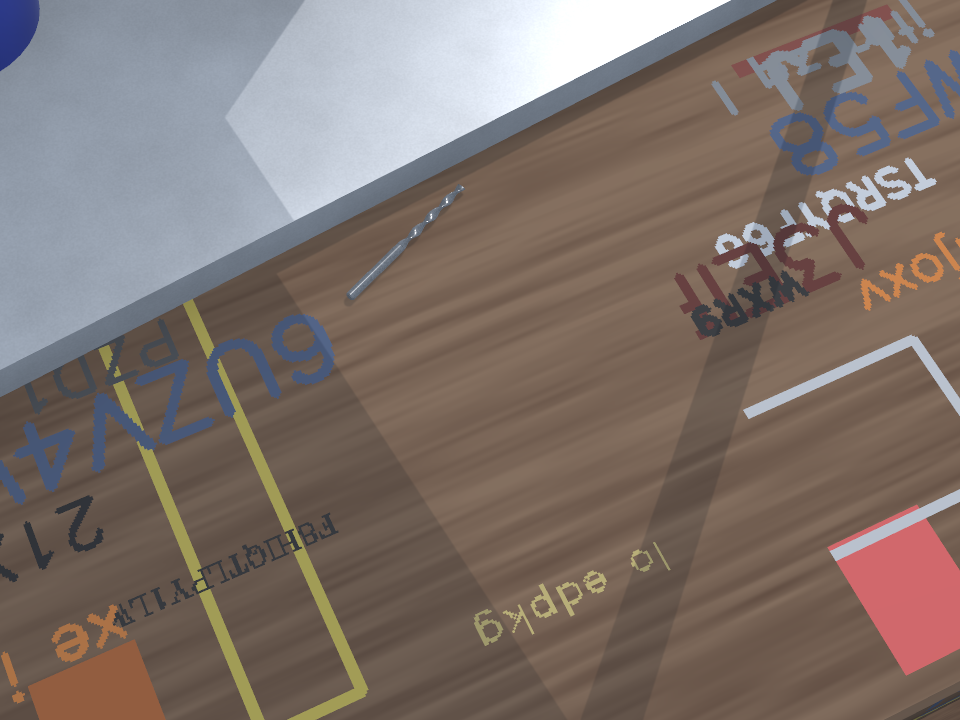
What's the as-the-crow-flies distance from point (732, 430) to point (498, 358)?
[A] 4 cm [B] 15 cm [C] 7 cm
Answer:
[C]
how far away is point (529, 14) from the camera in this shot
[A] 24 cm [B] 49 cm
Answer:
[B]
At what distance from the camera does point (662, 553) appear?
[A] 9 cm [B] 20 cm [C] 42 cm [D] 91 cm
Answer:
[C]
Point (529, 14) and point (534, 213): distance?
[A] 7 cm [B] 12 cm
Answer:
[A]
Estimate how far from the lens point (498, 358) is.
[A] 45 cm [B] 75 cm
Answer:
[A]
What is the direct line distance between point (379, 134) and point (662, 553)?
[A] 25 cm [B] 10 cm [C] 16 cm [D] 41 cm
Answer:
[C]
